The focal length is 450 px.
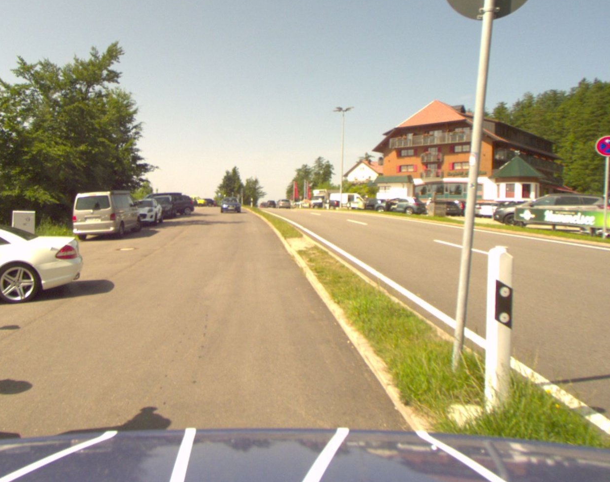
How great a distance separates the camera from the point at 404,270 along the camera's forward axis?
34.8 feet

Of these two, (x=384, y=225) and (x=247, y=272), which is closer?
(x=247, y=272)

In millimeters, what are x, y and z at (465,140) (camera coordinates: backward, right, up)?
(-82693, 24827, 16876)

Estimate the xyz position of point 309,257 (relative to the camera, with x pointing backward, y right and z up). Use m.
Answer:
(-11.90, -0.05, -0.41)

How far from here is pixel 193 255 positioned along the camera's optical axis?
13.0 metres

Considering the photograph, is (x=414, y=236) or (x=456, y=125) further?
(x=456, y=125)

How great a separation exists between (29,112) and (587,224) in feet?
75.0

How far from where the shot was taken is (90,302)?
710 centimetres

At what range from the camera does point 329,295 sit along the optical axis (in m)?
7.77

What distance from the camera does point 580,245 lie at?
52.0 feet

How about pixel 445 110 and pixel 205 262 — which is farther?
pixel 445 110

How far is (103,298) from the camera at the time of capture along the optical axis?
24.2 feet

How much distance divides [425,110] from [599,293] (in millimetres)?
82096

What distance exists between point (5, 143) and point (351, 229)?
16572mm

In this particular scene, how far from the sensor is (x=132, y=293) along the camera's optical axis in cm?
781

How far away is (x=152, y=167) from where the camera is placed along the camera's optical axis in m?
32.7

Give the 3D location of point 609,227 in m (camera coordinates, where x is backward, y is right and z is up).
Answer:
(-16.25, 8.65, 0.52)

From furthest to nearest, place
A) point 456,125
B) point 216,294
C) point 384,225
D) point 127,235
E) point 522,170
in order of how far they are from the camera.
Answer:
point 456,125, point 522,170, point 384,225, point 127,235, point 216,294

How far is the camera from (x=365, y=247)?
1477cm

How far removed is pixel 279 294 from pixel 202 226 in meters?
16.4

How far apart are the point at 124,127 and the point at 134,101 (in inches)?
123

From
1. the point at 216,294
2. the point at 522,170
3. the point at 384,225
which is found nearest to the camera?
the point at 216,294

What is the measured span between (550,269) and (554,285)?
81.2 inches
